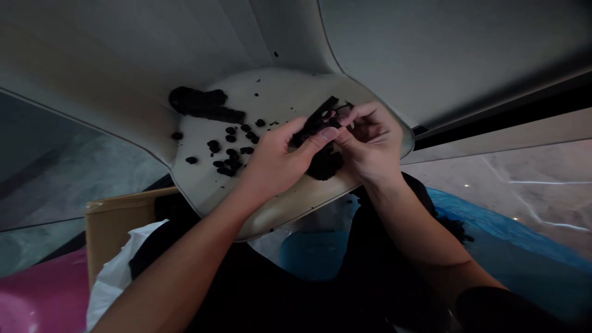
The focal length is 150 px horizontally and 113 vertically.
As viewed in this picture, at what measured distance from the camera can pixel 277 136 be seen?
0.14 metres

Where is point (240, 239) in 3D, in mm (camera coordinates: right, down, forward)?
(-93, 175, 264)

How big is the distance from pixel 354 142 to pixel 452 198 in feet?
1.93

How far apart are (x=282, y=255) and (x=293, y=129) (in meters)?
0.76

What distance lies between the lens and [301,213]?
26.9 centimetres

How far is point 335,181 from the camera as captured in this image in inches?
10.36

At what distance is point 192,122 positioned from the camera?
0.31 m

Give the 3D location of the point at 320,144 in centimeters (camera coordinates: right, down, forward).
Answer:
(2.9, -3.1, 15.2)

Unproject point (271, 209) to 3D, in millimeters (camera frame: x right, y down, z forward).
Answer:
(-37, 103, 265)

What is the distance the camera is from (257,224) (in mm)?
266

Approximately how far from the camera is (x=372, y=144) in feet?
0.54

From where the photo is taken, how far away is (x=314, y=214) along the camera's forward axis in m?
0.68

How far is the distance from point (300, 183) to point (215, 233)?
157 mm

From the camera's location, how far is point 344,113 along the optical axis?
139mm

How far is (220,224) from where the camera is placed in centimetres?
14.2

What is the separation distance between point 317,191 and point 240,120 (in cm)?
24.1
